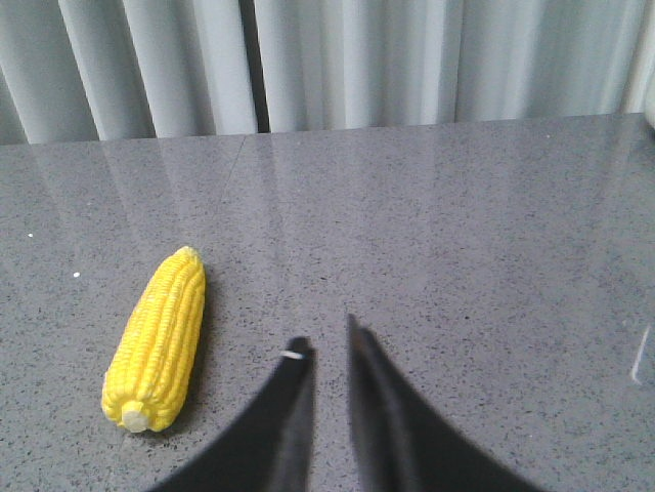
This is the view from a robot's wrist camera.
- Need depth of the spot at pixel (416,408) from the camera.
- approximately 8.1 cm
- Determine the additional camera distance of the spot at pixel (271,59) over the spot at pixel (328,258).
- approximately 23.7 cm
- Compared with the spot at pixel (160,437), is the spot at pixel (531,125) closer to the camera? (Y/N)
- N
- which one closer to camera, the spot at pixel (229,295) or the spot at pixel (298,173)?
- the spot at pixel (229,295)
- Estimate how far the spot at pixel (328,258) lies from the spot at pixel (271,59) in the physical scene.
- approximately 36.5 cm
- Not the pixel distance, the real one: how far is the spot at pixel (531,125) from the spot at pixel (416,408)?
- approximately 71.4 cm
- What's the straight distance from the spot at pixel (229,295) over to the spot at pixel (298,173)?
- approximately 23.8 cm
